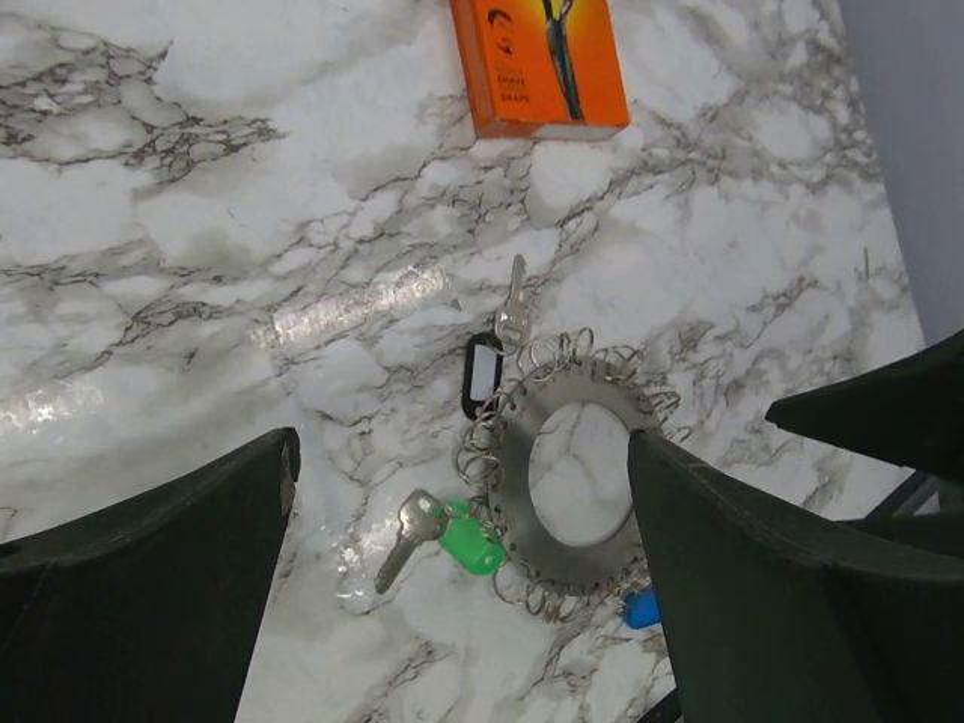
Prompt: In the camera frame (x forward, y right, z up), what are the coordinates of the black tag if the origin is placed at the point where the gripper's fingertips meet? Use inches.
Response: (6.8, 0.2, 0.9)

